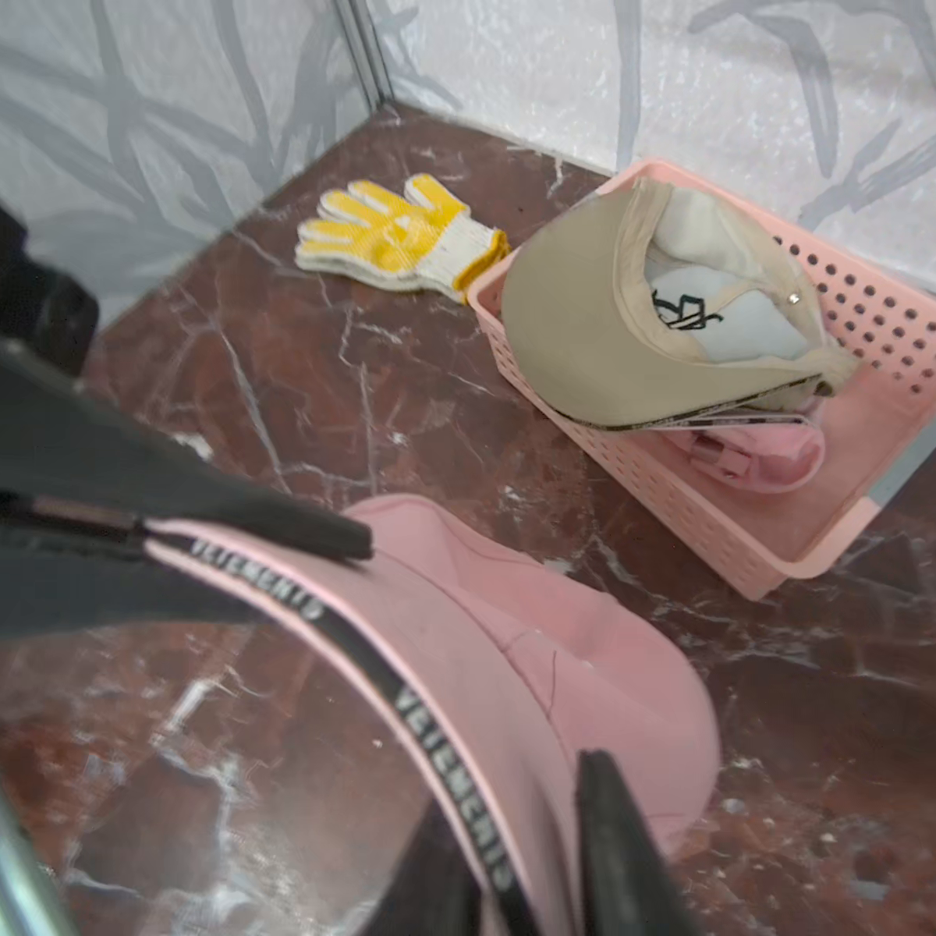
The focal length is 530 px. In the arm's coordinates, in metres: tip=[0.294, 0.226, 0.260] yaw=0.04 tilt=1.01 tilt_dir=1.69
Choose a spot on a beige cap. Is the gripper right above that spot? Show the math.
Beige cap: at (615, 368)
Going straight down, the gripper lands at: (530, 771)
Error right in the picture ≈ 0.032 m
Error up in the picture ≈ 0.210 m
Picture right, in the arm's axes = (cos(yaw), sin(yaw)) = (cos(0.04), sin(0.04)) = (0.999, 0.040)
Picture up, in the arm's axes = (-sin(yaw), cos(yaw)) = (-0.040, 0.999)
Move = error right × picture right + error up × picture up = 0.032 × (0.999, 0.040) + 0.210 × (-0.040, 0.999) = (0.024, 0.211) m
Target = tip + move = (0.294, 0.226) + (0.024, 0.211) = (0.318, 0.437) m
Distance to move = √(0.024² + 0.211²) = 0.212 m
Lined up (within 0.02 m)? 0.212 ≥ 0.02, so no
